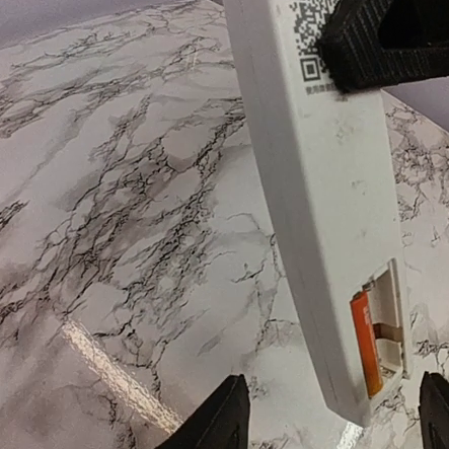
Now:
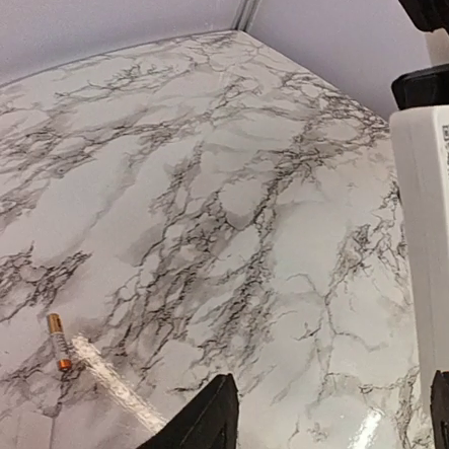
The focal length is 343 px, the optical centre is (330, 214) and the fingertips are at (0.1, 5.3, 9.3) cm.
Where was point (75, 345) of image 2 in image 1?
[2, 291]
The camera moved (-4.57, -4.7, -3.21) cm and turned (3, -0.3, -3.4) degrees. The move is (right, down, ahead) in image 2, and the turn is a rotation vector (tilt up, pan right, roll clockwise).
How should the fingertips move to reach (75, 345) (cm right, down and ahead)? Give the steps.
Match in image 1: (2, 291)
Lens distortion: too large to triangulate
Estimated depth ≈ 18.9 cm
Right of the camera ≈ -18.6 cm
Down from the camera ≈ 9.5 cm
From the fingertips = (right, down, depth) − fingertips = (-18.6, 9.5, 18.9) − (0.1, 5.3, 9.3) = (-18.7, 4.2, 9.6) cm
Would the fingertips close on that exact spot? no
